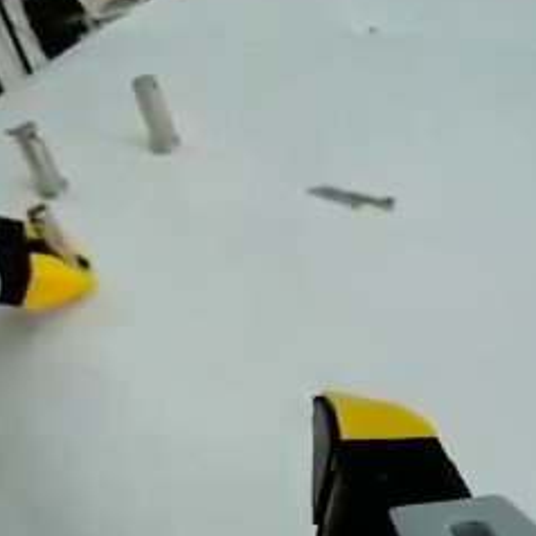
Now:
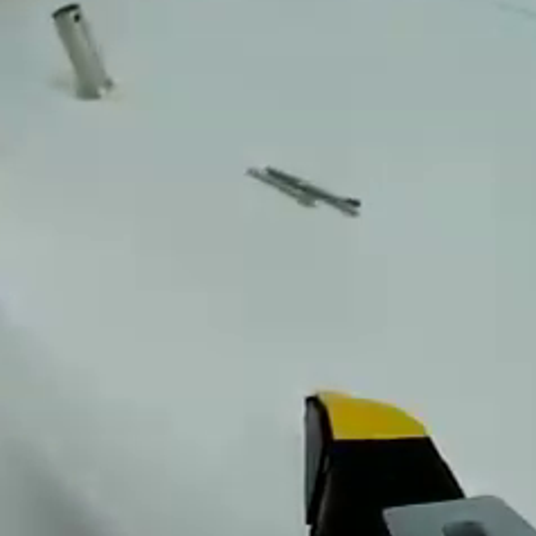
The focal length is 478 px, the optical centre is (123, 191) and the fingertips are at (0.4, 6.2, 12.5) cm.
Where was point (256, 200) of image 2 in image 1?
[315, 216]
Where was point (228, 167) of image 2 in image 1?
[292, 191]
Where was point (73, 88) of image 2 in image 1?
[147, 146]
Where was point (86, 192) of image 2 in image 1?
[183, 221]
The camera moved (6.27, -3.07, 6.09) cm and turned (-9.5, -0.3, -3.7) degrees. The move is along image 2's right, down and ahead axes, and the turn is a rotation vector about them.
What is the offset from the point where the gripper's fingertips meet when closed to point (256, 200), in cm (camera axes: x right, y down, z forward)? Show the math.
In image 1: (315, 216)
Lens distortion: too large to triangulate
Depth by eye ≈ 21.7 cm
Right of the camera ≈ 6.2 cm
Down from the camera ≈ 0.4 cm
Offset = (right, down, depth) - fingertips = (6.2, 0.4, 21.7) - (0.4, 6.2, 12.5) = (5.8, -5.8, 9.2) cm
If I closed now, would that point be between the fingertips? no
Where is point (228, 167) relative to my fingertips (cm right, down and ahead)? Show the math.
In image 1: (292, 191)
Lens distortion: too large to triangulate
Depth by eye ≈ 23.7 cm
Right of the camera = (x - centre x) * depth / focal length = (228 - 123) * 23.7 / 478 = 5.2 cm
Down from the camera = (y - centre y) * depth / focal length = (167 - 191) * 23.7 / 478 = -1.2 cm
Offset = (right, down, depth) - fingertips = (5.2, -1.2, 23.7) - (0.4, 6.2, 12.5) = (4.8, -7.4, 11.2) cm
If I closed now, would that point be between the fingertips? no
